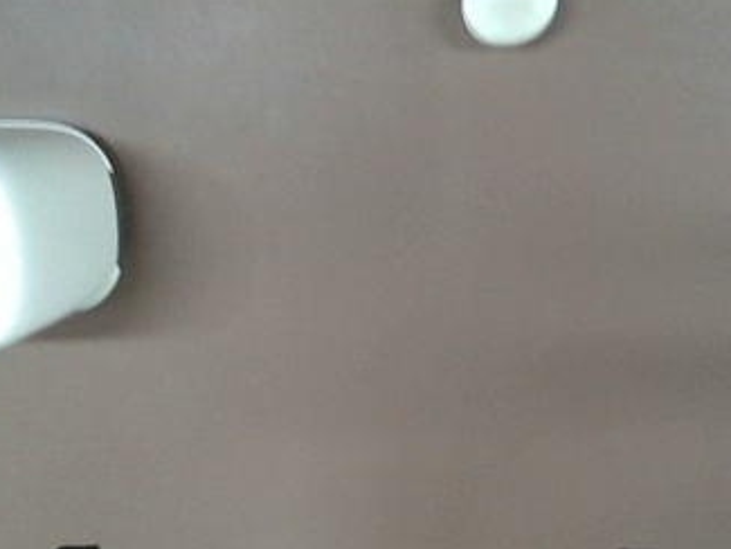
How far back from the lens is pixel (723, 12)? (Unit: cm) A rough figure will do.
59
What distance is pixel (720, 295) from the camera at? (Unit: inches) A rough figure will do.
25
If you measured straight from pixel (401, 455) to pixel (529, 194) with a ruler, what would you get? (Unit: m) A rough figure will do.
0.22
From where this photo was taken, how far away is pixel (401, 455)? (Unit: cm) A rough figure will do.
67
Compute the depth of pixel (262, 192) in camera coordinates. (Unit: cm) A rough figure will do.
64
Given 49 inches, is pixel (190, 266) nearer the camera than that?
yes
